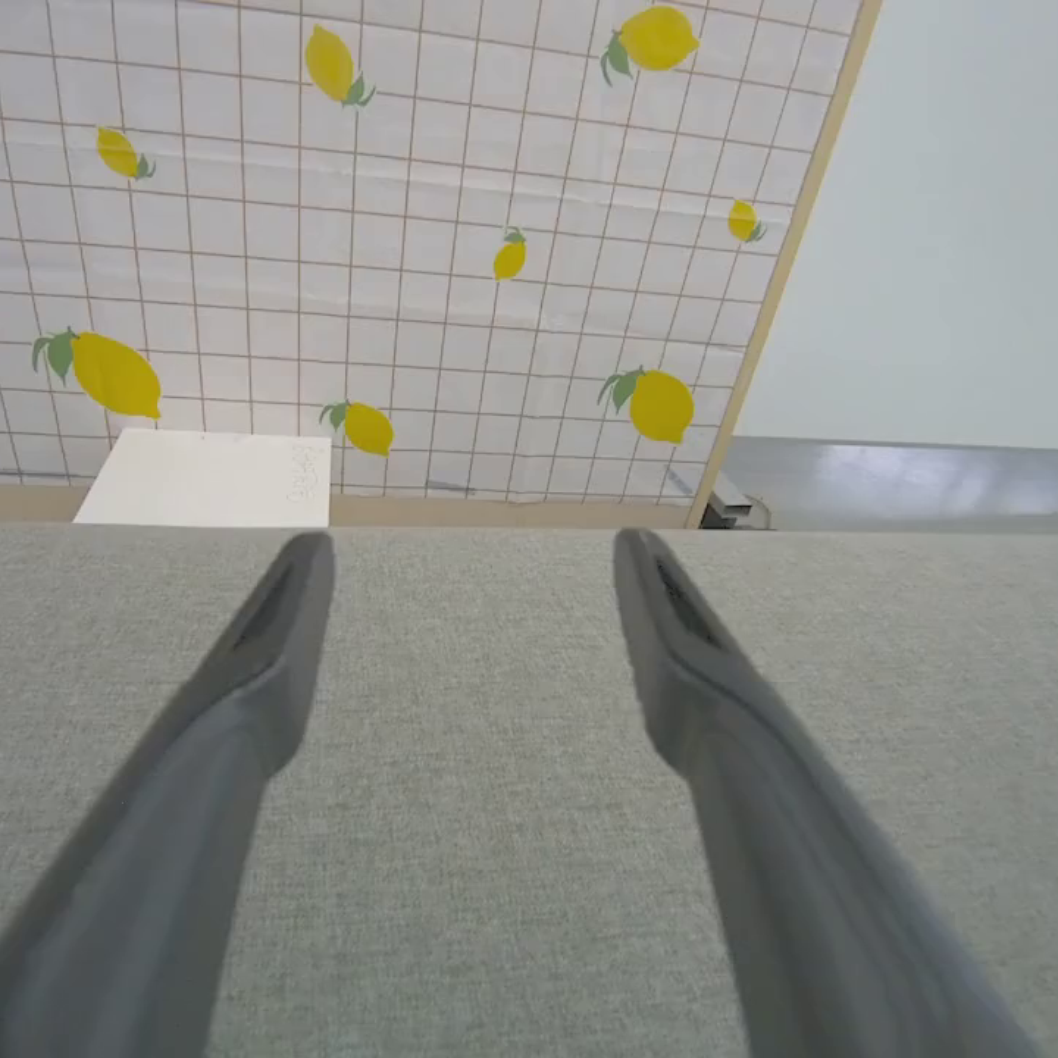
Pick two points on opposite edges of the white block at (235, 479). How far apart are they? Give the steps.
True size ≈ 22.9 cm
Opposite edges: (97, 475), (331, 482)
Apparent size = √((331 − 97)² + (482 − 475)²) = 234 px
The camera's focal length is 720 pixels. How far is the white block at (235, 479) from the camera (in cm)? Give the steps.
Distance = focal length × true size ÷ apparent size = 720 × 22.9 ÷ 234 = 70.5 cm
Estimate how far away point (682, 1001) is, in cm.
15.5
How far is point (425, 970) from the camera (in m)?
0.16
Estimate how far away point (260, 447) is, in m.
0.78
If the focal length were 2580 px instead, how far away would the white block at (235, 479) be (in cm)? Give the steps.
Distance = focal length × true size ÷ apparent size = 2580 × 22.9 ÷ 234 = 252.5 cm
